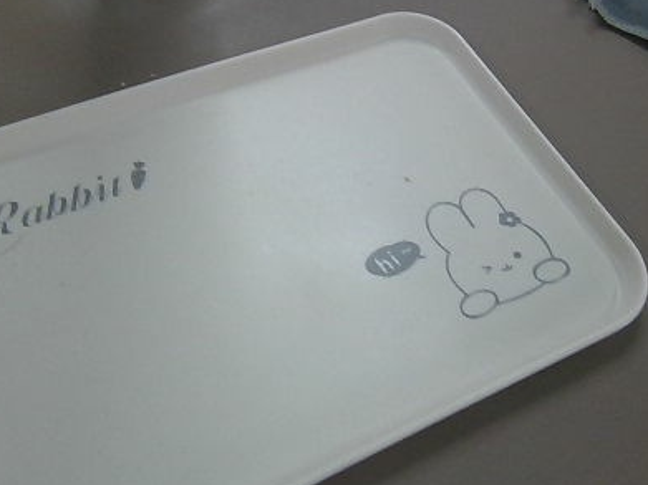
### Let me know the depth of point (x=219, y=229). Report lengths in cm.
37.1 cm

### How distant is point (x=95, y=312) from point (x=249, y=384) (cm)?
7.7 cm

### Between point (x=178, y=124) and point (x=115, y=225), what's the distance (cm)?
6.8 cm

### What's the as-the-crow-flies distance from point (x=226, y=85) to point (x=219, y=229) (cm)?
9.4 cm

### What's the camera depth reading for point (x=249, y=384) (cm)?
32.8 cm

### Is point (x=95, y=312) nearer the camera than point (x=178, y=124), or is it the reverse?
point (x=95, y=312)

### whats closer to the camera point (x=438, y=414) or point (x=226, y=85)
point (x=438, y=414)

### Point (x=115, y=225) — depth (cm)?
37.1 cm

